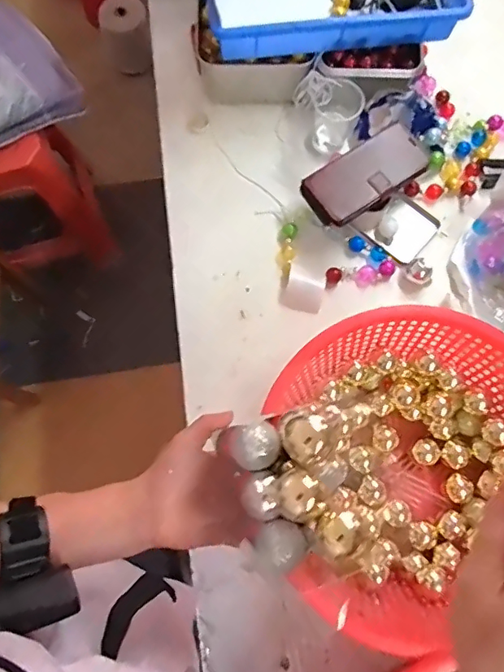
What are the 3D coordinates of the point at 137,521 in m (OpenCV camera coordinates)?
(-0.097, 0.157, 0.432)

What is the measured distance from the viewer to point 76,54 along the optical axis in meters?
1.716

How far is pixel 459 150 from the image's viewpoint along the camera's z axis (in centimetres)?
80.2

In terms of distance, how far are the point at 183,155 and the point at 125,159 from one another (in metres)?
1.453

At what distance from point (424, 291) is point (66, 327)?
3.538 feet

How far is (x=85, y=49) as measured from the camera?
170.3 centimetres

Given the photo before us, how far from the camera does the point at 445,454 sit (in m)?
0.662

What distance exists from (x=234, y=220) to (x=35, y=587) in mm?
568

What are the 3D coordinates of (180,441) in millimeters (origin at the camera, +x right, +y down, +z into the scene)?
(-66, 97, 467)

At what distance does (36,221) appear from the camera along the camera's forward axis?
5.278 feet

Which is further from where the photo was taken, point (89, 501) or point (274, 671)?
point (274, 671)

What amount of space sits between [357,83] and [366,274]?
292 millimetres

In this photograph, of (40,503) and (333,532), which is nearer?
(333,532)

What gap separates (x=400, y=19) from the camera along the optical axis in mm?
722

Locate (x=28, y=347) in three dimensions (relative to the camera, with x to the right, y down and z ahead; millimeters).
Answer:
(-650, 34, 1474)

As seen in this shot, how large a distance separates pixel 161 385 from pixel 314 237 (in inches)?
34.18

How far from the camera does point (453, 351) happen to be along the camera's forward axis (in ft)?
2.122

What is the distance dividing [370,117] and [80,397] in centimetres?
106.5

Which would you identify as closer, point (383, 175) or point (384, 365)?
point (384, 365)

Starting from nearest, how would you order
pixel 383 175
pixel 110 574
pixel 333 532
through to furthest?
1. pixel 333 532
2. pixel 110 574
3. pixel 383 175

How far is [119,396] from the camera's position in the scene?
4.842ft

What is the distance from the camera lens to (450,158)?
2.632 ft

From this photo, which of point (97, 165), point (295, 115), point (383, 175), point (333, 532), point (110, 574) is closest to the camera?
point (333, 532)
